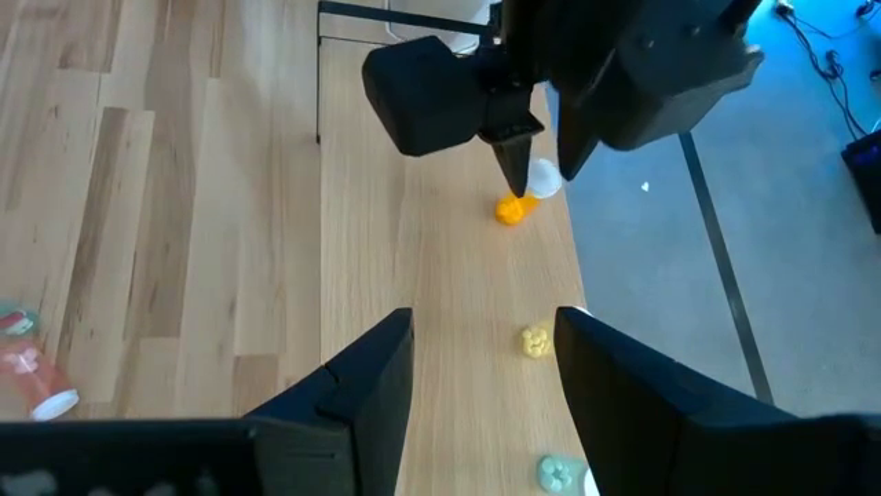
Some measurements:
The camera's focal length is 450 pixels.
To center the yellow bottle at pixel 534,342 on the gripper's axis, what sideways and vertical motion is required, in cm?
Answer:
Right by 4.9 cm, down by 11.5 cm.
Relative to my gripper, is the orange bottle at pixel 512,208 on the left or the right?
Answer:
Right.
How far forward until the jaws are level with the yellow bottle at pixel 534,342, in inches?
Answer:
About 6.8 in.
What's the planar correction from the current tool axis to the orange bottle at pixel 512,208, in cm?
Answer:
Right by 3.7 cm, down by 3.5 cm.
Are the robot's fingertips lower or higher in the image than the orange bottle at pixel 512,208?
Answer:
Lower.
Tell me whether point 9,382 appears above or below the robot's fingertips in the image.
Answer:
Below.
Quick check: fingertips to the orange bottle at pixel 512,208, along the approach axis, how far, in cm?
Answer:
About 23.1 cm.
